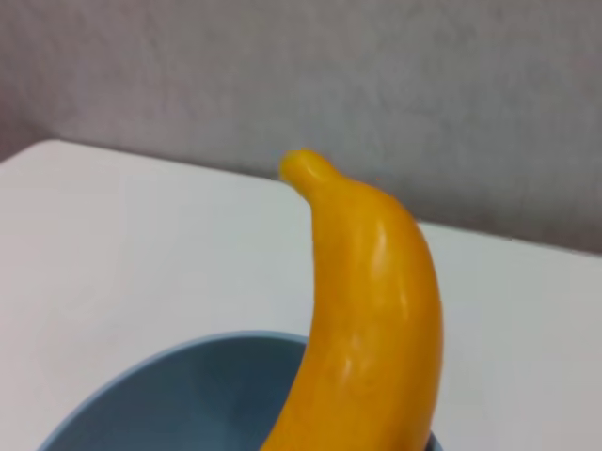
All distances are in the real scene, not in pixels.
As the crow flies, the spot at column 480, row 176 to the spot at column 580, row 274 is 121 mm.
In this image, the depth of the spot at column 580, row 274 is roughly 474 mm.
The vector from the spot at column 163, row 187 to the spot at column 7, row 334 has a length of 251 mm.
